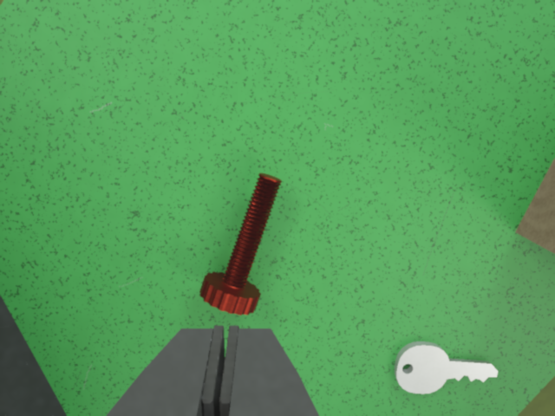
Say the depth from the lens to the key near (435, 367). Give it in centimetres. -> 19.5
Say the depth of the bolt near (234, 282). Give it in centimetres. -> 17.4
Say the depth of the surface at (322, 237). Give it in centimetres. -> 18.5
